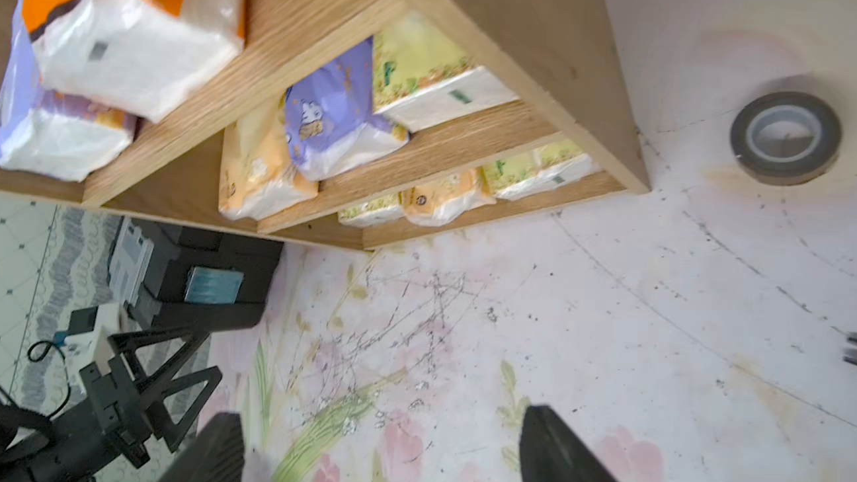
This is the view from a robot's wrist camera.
Is the tape roll beyond where the jaws end up after a 40 centimetres advance along their pointing direction?
(A) No (B) Yes
(A) No
Check whether the tape roll lies right of the TCP.
(A) No (B) Yes
(B) Yes
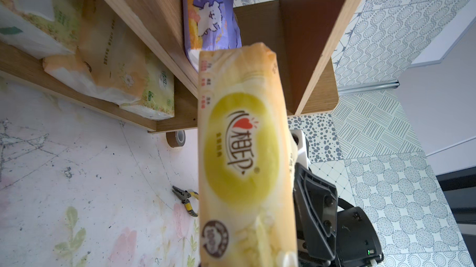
Is the tape roll beyond where the jaws end up after a 20 centimetres advance along their pointing direction?
(A) No (B) Yes
(B) Yes
Check whether the tape roll lies right of the TCP.
(A) Yes (B) No
(B) No
